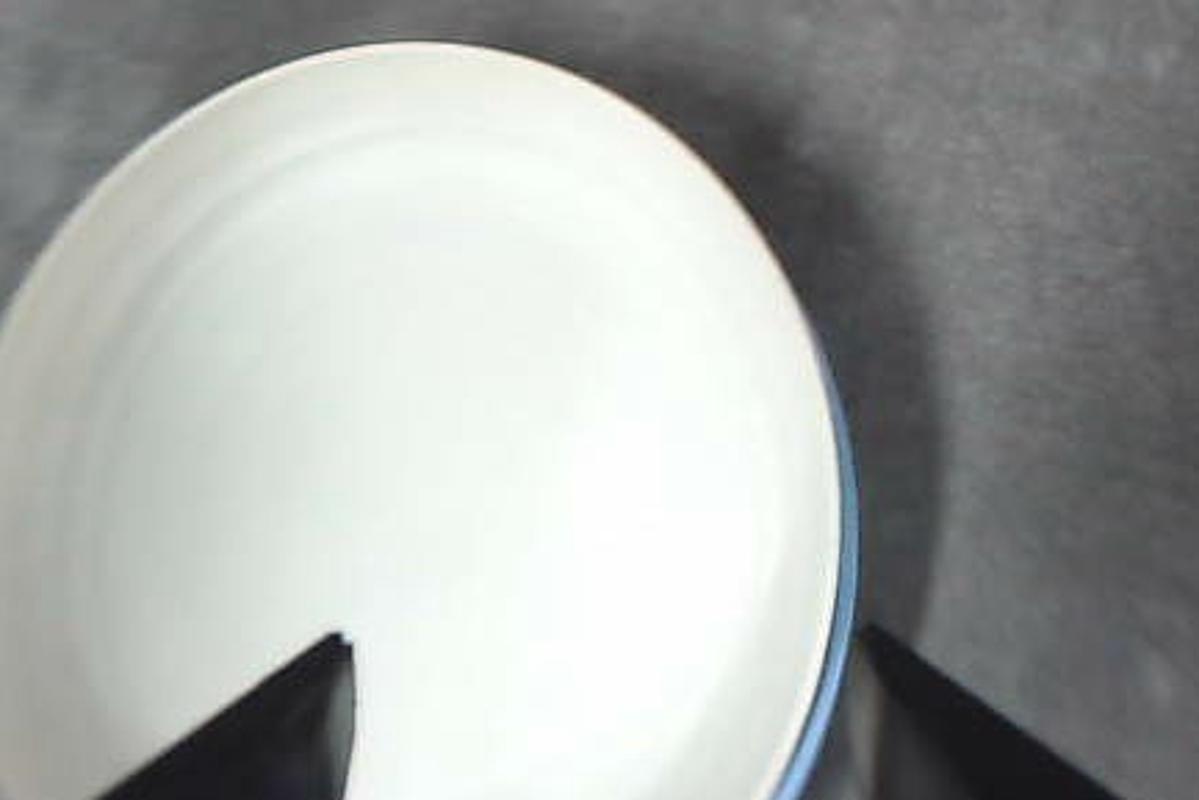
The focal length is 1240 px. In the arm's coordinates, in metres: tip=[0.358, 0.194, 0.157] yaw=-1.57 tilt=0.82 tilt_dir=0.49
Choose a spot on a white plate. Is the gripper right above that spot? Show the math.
White plate: pixel (411, 463)
Going straight down, the gripper lands at: (906, 740)
Offset right in the image ~ -0.102 m
Offset up in the image ~ 0.059 m
Image right, in the arm's axes = (cos(yaw), sin(yaw)) = (cos(-1.57), sin(-1.57)) = (0.001, -1.000)
Image up, in the arm's axes = (-sin(yaw), cos(yaw)) = (1.000, 0.001)
Move = offset right * image right + offset up * image up = -0.102 * (0.001, -1.000) + 0.059 * (1.000, 0.001) = (0.059, 0.102) m
Target = tip + move = (0.358, 0.194) + (0.059, 0.102) = (0.417, 0.296) m
Distance to move = sqrt(0.059**2 + 0.102**2) = 0.118 m
Lined up (within 0.02 m)? 0.118 >= 0.02, so no
